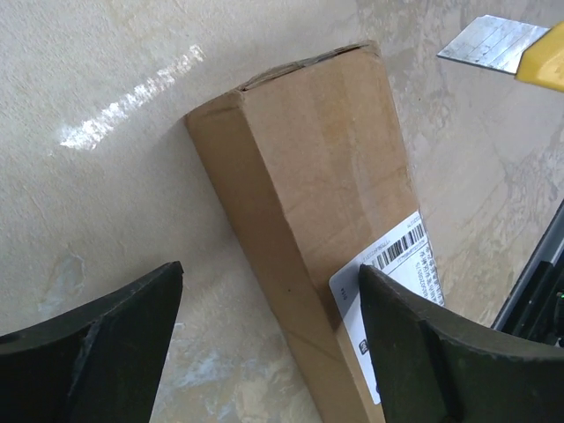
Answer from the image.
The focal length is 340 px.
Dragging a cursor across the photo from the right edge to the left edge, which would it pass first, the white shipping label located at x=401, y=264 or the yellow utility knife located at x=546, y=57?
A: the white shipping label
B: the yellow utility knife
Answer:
B
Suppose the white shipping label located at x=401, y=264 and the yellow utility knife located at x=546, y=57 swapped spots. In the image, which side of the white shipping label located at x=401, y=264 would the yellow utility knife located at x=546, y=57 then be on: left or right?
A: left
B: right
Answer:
A
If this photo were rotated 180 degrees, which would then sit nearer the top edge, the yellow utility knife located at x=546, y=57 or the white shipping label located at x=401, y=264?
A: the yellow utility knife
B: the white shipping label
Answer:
B
